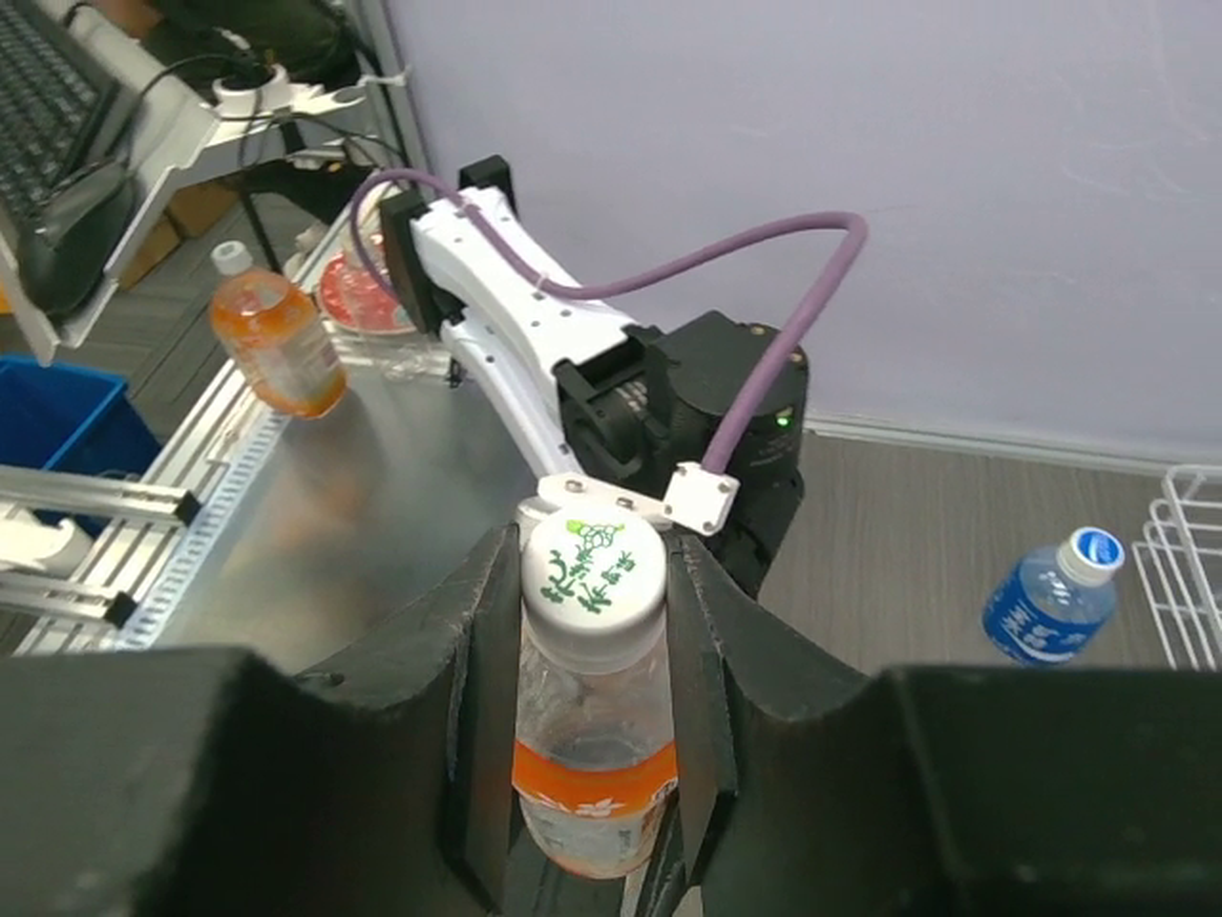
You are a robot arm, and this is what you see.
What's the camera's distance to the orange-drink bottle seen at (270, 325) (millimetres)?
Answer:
~737 millimetres
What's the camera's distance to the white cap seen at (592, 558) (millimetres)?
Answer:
~139 millimetres
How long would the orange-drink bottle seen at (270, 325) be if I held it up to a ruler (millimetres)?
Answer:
~199 millimetres
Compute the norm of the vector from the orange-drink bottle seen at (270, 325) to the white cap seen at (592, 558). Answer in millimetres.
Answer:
~702 millimetres
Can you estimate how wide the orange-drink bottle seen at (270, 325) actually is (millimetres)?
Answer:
~101 millimetres
